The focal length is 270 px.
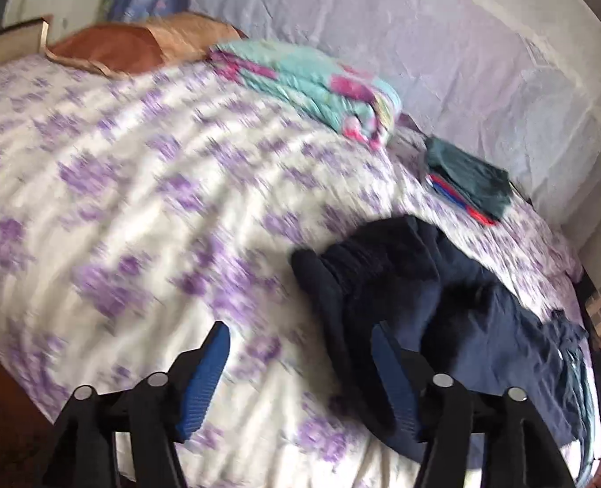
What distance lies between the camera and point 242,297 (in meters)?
0.17

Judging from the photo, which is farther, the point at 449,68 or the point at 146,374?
the point at 449,68

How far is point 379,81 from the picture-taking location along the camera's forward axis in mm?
658

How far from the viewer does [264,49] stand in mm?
488

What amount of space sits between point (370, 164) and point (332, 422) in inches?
15.69

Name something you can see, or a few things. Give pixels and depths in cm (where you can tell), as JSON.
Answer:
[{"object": "folded turquoise floral blanket", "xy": [310, 89], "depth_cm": 48.9}, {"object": "floral bed", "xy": [124, 216], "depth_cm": 16.0}, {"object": "brown pillow", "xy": [134, 48]}, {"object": "white headboard", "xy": [435, 48], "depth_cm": 61.9}]

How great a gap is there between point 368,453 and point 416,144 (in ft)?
2.68

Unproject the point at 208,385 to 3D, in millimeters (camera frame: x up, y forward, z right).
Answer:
(-49, 82, -32)

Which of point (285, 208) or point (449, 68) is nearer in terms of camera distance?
point (285, 208)

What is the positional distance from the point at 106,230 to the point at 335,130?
459mm

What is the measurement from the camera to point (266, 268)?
0.19 meters

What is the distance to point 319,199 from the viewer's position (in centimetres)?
29.8

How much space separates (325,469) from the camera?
4.56 inches

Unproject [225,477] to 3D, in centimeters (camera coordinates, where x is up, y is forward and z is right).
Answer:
(-11.3, 9.2, -3.7)

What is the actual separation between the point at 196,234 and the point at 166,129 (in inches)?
6.58

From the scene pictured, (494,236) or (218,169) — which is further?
(494,236)

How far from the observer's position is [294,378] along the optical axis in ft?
0.47

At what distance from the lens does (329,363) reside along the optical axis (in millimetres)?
158
